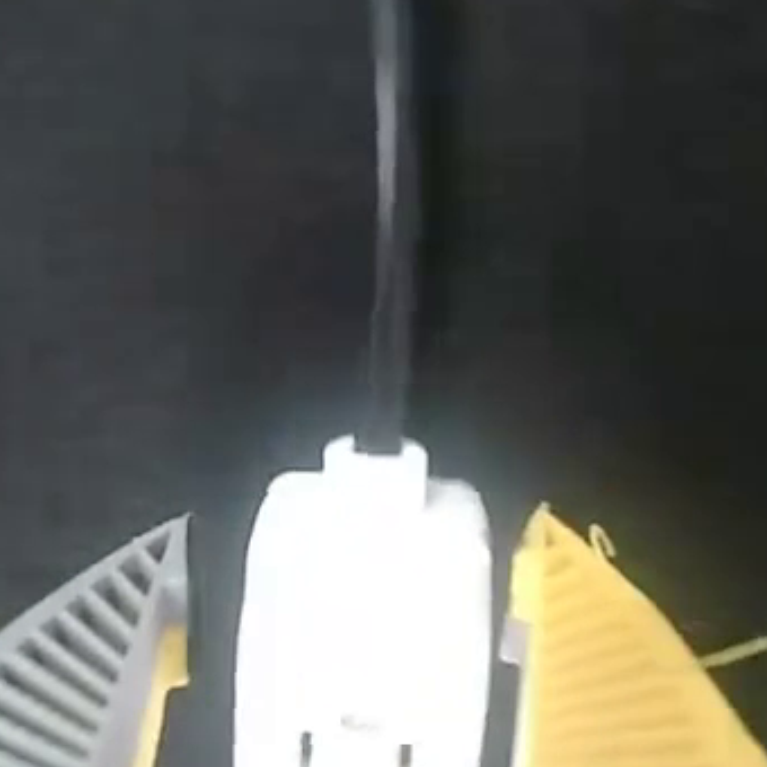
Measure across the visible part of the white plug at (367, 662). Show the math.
Real size ~ 2.8 cm
Edge pixels: (237, 653), (489, 671)
Size in pixels = sqrt((489 - 237)**2 + (671 - 653)**2) = 253 px
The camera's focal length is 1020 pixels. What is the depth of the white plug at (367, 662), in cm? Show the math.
Depth = focal length * real size / size in pixels = 1020 * 2.8 / 253 = 11.3 cm
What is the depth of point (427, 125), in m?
0.115
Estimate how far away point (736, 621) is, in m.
0.141
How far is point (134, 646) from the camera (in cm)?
10.2
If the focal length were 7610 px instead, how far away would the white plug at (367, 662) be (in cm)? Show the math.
Depth = focal length * real size / size in pixels = 7610 * 2.8 / 253 = 84.2 cm
